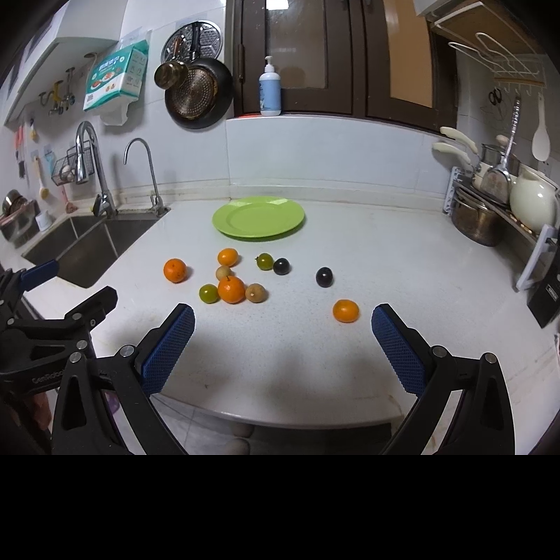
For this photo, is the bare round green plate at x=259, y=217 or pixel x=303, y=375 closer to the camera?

Pixel x=303, y=375

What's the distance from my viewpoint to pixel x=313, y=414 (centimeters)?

~16.3 cm

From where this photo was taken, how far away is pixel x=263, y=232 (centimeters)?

~44.6 cm

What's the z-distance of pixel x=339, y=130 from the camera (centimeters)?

~52.1 cm

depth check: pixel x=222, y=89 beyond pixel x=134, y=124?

Nope

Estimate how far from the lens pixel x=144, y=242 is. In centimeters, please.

~44.1 cm

